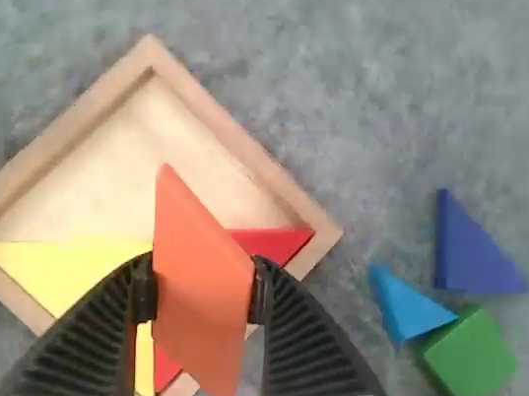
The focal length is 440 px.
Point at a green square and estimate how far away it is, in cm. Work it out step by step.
Location: (468, 356)
Edge pixels: (447, 327), (497, 387)
Apparent span = sqrt((497 - 447)**2 + (387 - 327)**2) = 78 px
Actual span ~ 3.7 cm
Distance = focal length * actual span / apparent span = 440 * 3.7 / 78 = 20.9 cm
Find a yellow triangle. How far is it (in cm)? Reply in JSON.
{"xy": [56, 272], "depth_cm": 18.3}
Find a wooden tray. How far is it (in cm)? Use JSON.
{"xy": [83, 179], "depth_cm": 18.9}
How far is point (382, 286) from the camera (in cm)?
19.9
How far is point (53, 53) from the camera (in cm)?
19.1
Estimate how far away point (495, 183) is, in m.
0.22
